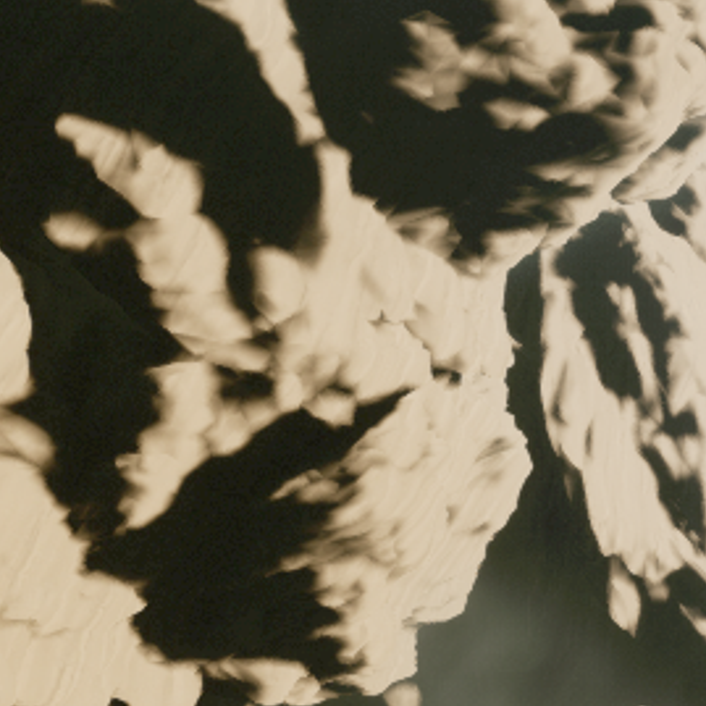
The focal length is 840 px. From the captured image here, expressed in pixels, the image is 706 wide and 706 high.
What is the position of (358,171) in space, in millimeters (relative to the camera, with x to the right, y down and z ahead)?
(230, -6909, 30729)

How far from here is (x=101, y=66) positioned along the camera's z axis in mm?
28197

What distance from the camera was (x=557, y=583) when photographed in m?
47.8

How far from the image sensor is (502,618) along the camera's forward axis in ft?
150

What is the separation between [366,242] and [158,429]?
383 inches

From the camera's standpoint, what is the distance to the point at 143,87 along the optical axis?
28.6 meters

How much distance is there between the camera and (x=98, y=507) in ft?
91.1

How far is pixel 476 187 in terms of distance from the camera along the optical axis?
32449 mm

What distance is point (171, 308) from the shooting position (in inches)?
1092

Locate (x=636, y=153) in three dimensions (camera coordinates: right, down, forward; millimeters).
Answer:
(11225, -8004, 32299)

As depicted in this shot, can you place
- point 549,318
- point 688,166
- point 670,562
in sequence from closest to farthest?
point 688,166, point 670,562, point 549,318

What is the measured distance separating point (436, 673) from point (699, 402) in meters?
21.8

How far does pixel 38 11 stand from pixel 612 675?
4303 centimetres

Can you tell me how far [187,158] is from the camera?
2873 cm

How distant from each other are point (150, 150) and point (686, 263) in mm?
41108

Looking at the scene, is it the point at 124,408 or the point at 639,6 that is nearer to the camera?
the point at 124,408

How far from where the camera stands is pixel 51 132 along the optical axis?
27806mm

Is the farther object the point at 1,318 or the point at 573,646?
the point at 573,646

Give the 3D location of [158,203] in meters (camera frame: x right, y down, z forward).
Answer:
(-6.53, -5.18, 27.89)

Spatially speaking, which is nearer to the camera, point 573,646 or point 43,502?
point 43,502

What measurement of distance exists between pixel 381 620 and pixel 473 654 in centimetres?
1121

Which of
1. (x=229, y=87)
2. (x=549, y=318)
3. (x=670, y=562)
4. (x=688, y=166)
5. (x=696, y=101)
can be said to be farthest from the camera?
(x=549, y=318)

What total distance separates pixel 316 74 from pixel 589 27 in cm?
1125
